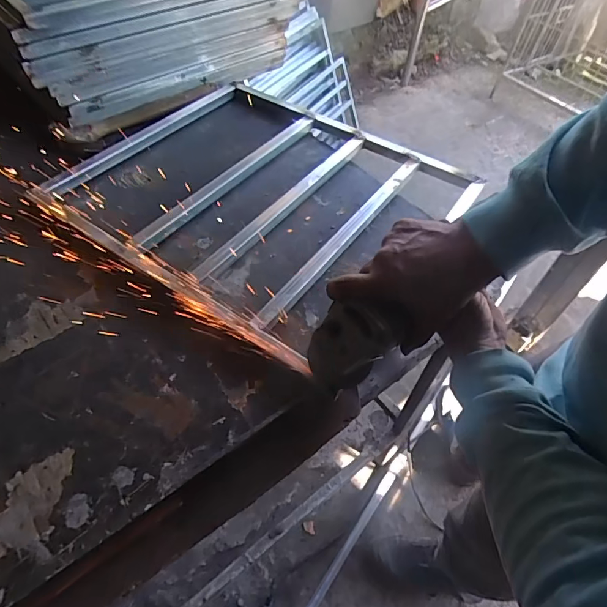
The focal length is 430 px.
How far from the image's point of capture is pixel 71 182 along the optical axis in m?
0.66

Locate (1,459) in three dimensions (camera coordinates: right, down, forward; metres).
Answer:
(-0.300, 0.155, 0.424)

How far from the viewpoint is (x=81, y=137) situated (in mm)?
742

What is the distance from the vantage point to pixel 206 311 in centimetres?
51.8

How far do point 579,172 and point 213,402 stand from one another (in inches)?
15.90

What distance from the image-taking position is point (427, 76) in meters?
2.55

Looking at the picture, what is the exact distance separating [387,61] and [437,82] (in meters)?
0.33

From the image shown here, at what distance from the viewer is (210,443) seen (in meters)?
0.45

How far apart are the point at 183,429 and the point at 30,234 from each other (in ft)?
1.18

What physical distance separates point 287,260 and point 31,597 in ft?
1.49

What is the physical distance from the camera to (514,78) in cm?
241.2

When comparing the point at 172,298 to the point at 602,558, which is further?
the point at 172,298

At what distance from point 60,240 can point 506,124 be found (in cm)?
243.3

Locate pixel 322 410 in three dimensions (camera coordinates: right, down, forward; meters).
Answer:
(0.021, 0.120, 0.480)

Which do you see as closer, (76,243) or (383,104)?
(76,243)

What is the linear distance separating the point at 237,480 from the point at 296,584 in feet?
2.48

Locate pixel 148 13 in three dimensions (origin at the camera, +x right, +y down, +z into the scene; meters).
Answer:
(-0.259, -0.486, 0.715)

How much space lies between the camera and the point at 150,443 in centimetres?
44.2

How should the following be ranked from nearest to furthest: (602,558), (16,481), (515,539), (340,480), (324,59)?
1. (602,558)
2. (515,539)
3. (16,481)
4. (340,480)
5. (324,59)

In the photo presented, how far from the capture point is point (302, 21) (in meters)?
1.70

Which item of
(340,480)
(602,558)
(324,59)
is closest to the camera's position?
(602,558)

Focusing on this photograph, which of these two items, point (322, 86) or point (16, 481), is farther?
point (322, 86)

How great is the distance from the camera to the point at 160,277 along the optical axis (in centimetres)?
54.9
